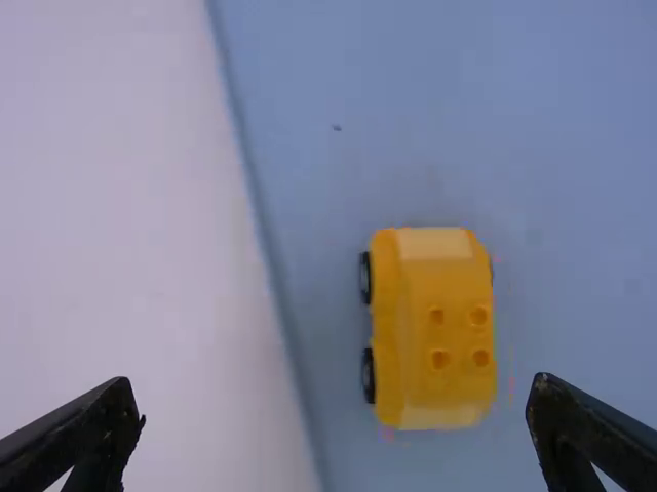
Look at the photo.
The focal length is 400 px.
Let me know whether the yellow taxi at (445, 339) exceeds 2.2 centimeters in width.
Yes
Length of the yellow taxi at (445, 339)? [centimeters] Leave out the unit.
8.9
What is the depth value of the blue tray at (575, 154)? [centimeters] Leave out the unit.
23.4
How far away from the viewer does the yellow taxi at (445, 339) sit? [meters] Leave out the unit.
0.161
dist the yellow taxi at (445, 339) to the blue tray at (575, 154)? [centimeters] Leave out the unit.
15.3
